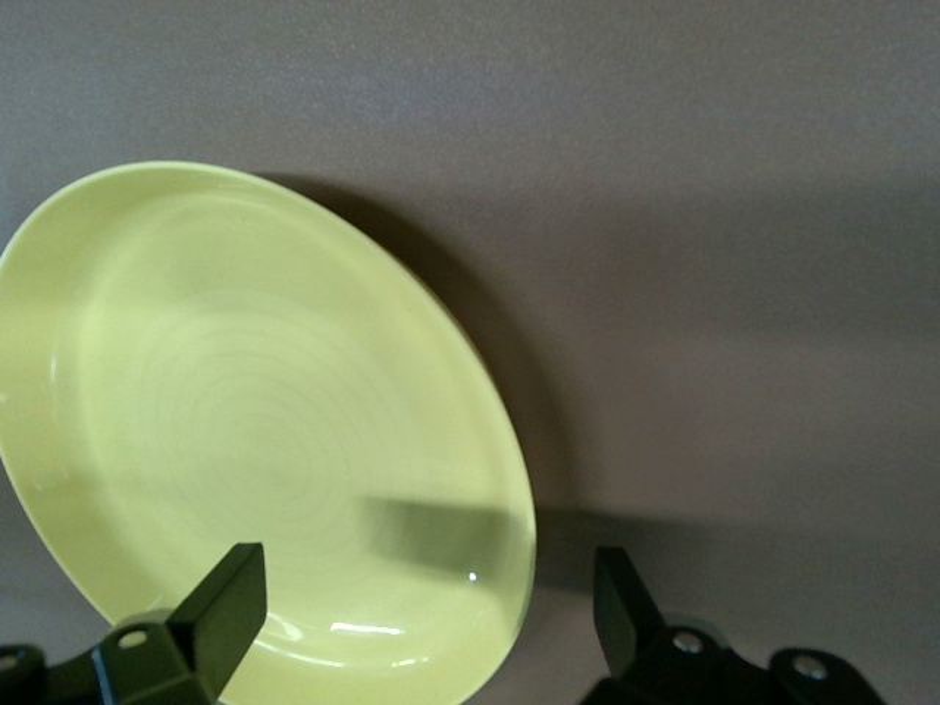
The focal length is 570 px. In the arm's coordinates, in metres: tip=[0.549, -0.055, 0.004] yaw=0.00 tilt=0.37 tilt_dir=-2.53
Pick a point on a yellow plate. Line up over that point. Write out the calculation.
Yellow plate: pixel (226, 370)
Where the gripper would land: (439, 556)
Error right in the picture ≈ -0.067 m
Error up in the picture ≈ 0.051 m
Picture right, in the arm's axes = (cos(yaw), sin(yaw)) = (cos(0.00), sin(0.00)) = (1.000, 0.000)
Picture up, in the arm's axes = (-sin(yaw), cos(yaw)) = (0.000, 1.000)
Move = error right × picture right + error up × picture up = -0.067 × (1.000, 0.000) + 0.051 × (0.000, 1.000) = (-0.067, 0.051) m
New position = tip + move = (0.549, -0.055) + (-0.067, 0.051) = (0.482, -0.004) m
Length of the move = √((-0.067)² + 0.051²) = 0.084 m
Already lined up (within 0.02 m)? 0.084 ≥ 0.02, so no
